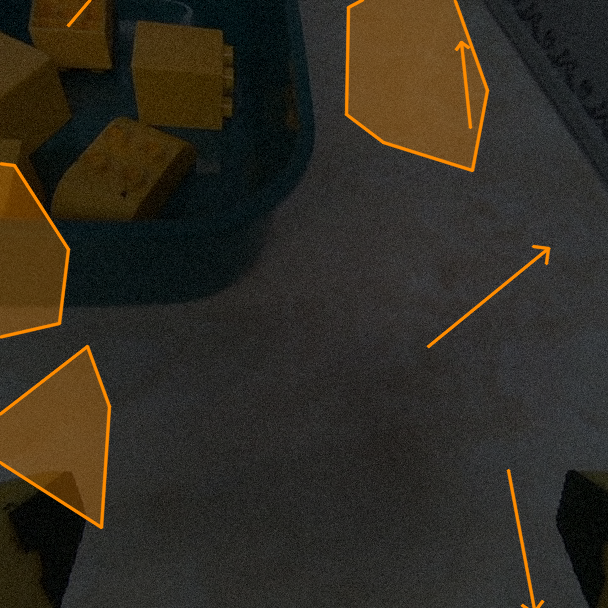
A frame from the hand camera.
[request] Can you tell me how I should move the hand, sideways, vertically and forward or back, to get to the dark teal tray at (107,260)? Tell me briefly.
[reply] You'd move 0.06 m to the left, 0.02 m up and 0.07 m forward.
